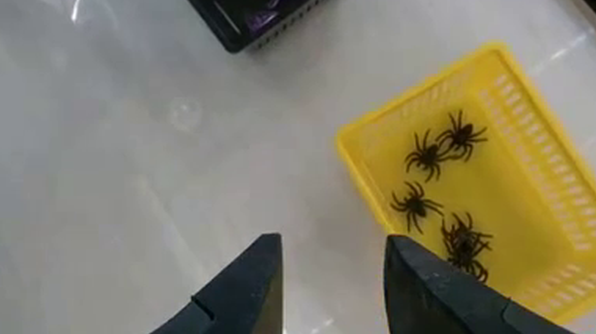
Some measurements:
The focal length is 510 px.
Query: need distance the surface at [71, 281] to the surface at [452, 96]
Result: Approximately 28.7cm.
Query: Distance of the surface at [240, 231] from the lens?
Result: It's about 34.6cm away.
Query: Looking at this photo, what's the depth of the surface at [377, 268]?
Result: About 33.5cm from the camera.
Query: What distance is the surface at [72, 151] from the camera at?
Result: It's about 36.5cm away.
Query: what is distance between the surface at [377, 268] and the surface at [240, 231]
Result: It comes to 9.5cm.
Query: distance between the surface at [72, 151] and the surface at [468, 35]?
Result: That's roughly 29.0cm.
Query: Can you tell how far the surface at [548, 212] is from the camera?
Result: Roughly 32.2cm.
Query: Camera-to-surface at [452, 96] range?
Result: Close to 32.8cm.
